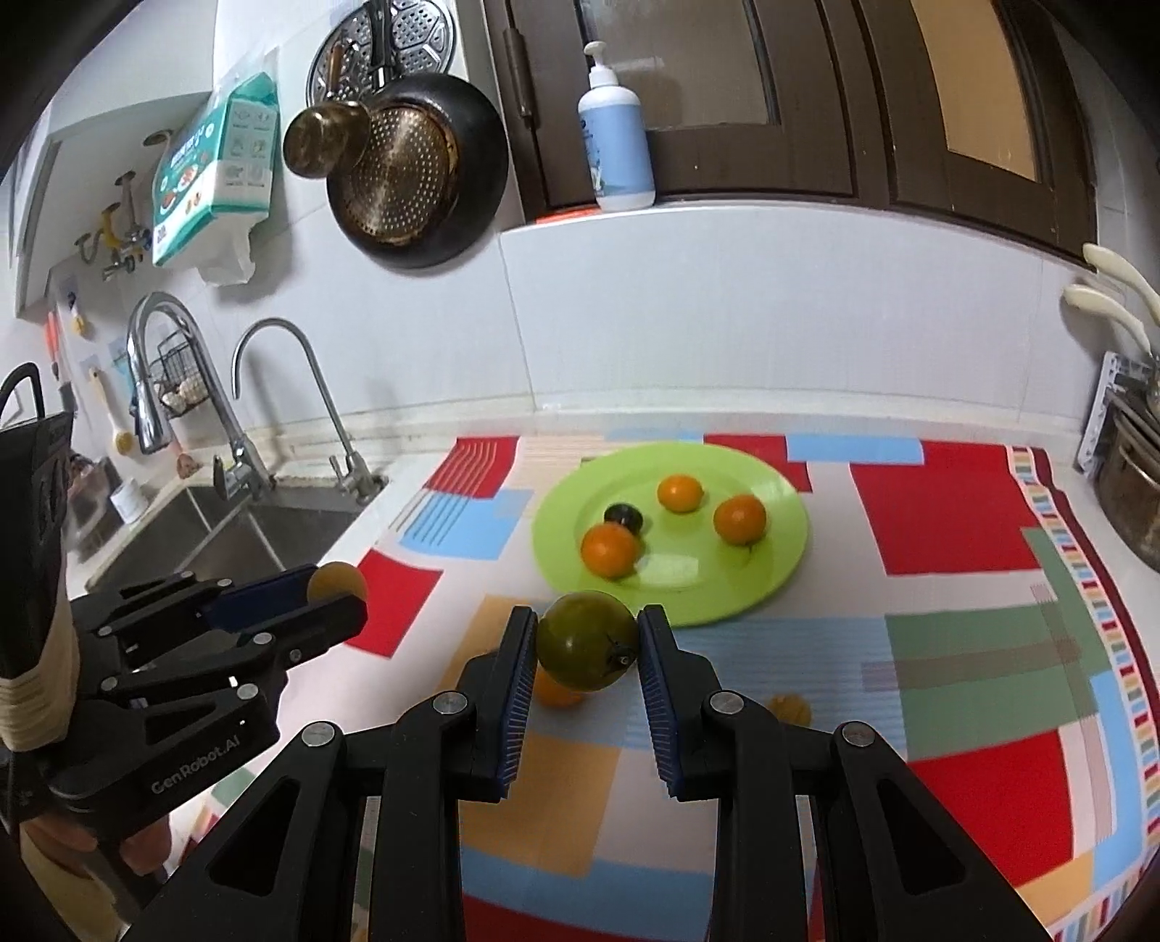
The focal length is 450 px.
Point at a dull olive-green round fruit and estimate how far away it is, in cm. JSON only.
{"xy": [585, 649], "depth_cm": 10.6}
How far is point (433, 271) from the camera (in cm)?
41.9
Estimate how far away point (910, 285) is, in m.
0.303
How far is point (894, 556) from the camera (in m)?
0.286
